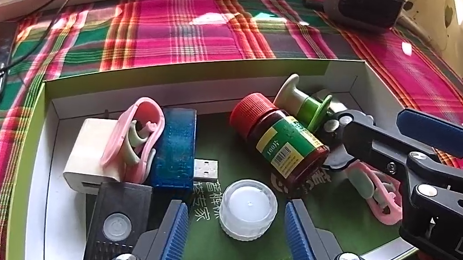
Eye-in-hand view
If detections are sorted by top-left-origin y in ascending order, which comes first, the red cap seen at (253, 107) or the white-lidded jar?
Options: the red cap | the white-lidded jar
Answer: the red cap
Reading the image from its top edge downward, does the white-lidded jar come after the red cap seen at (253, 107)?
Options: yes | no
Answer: yes
